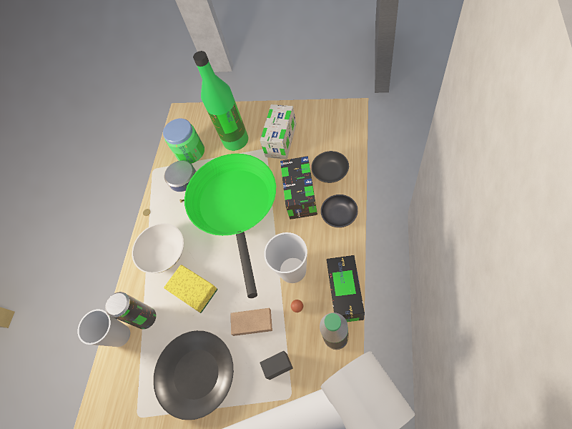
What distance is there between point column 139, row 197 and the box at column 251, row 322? From point column 139, row 197 to the box at column 251, row 322 it is 136.2 centimeters.
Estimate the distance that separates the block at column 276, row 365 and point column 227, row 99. The block at column 276, row 365 and point column 227, row 99 are 61.8 centimeters apart.
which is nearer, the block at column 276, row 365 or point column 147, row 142 In this photo, of the block at column 276, row 365 and point column 147, row 142, the one closer to the camera is the block at column 276, row 365.
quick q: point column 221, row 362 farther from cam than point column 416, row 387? No
